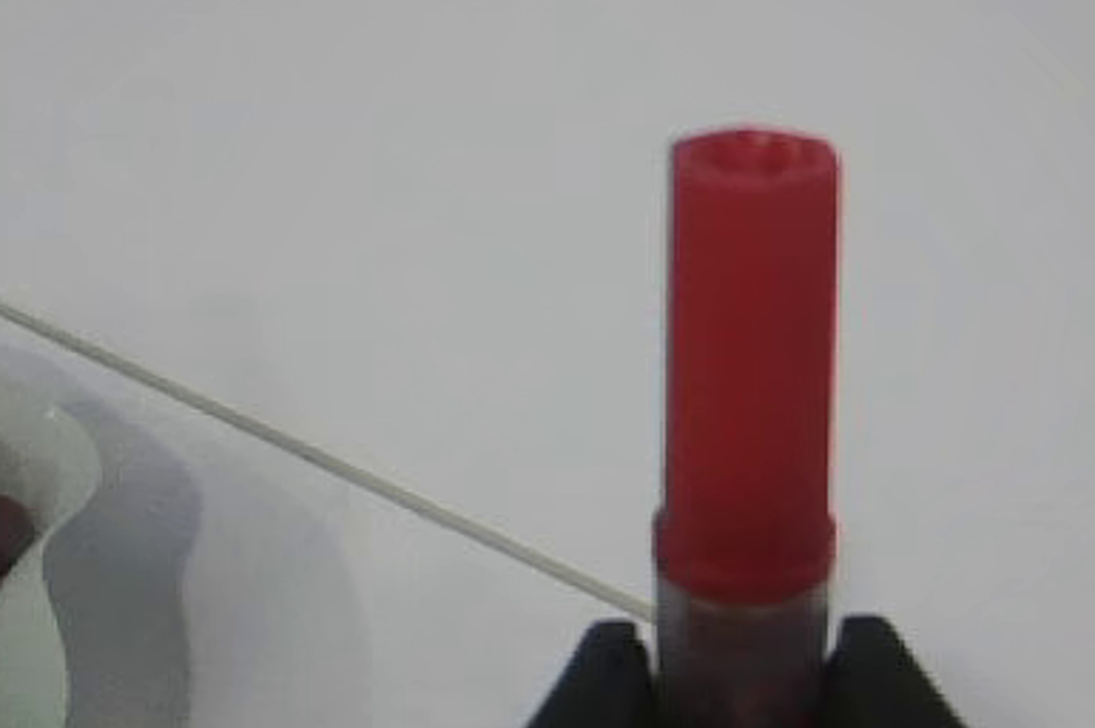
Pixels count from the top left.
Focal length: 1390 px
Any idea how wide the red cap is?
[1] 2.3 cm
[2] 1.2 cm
2
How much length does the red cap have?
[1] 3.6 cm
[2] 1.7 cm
1
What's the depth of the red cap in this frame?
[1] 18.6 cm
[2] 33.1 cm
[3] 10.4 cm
3
